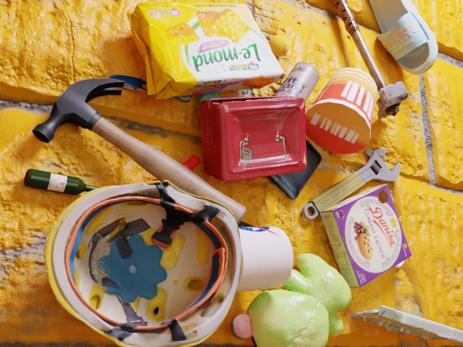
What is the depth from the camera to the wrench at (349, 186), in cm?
104.6
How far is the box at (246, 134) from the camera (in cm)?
87.4
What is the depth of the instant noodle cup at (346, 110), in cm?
102.8
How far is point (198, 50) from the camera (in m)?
0.864
